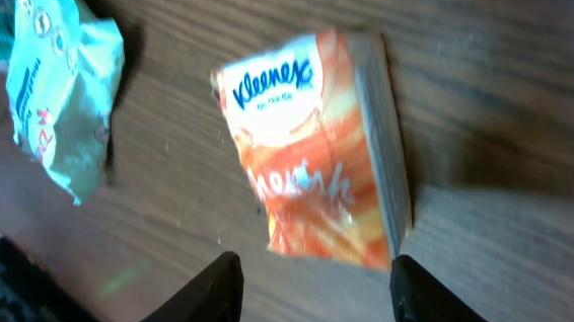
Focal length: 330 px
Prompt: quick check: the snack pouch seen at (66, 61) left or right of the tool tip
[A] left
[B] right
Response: A

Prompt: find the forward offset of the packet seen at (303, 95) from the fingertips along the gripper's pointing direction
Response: 16 mm

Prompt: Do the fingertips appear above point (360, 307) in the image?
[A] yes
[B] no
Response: A

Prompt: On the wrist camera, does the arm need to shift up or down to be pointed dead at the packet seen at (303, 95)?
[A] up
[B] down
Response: A

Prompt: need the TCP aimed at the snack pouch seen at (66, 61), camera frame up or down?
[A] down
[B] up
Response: B

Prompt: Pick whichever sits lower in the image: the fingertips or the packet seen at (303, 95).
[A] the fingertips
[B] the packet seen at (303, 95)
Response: A

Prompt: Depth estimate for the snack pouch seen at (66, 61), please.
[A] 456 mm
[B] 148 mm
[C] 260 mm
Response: B

